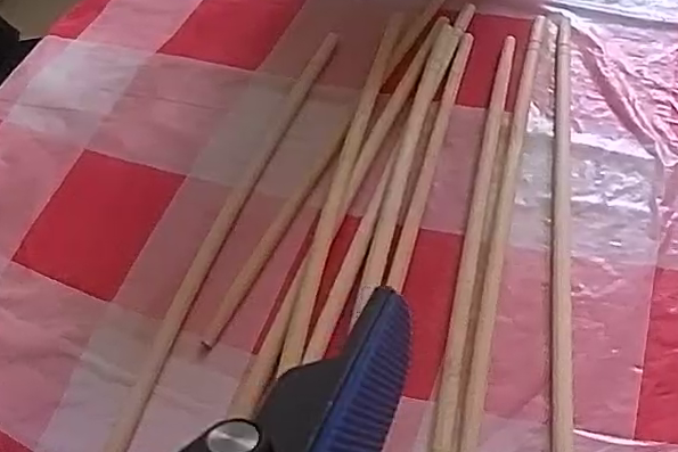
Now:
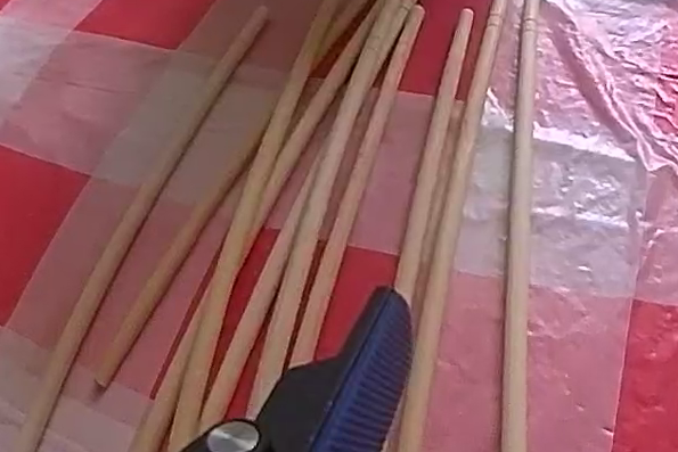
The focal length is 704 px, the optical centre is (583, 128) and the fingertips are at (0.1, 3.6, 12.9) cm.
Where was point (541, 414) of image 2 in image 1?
[584, 356]
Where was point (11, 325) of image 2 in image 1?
[118, 300]
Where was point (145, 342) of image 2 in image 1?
[247, 308]
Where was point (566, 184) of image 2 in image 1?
[598, 178]
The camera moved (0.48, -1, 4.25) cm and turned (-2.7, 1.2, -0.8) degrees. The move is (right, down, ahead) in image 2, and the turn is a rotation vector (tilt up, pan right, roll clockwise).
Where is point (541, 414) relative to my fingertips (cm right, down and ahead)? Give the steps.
In image 1: (584, 356)
Lens distortion: too large to triangulate
Estimated depth ≈ 14.9 cm
Right of the camera ≈ -0.9 cm
Down from the camera ≈ 6.5 cm
Offset = (right, down, depth) − fingertips = (-0.9, 6.5, 14.9) − (0.1, 3.6, 12.9) = (-1.0, 2.9, 2.0) cm
Between the fingers? no
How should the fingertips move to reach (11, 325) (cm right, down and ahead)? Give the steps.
In image 1: (118, 300)
Lens distortion: too large to triangulate
Estimated depth ≈ 14.0 cm
Right of the camera ≈ -15.8 cm
Down from the camera ≈ 5.4 cm
Offset = (right, down, depth) − fingertips = (-15.8, 5.4, 14.0) − (0.1, 3.6, 12.9) = (-15.9, 1.8, 1.1) cm
Between the fingers? no
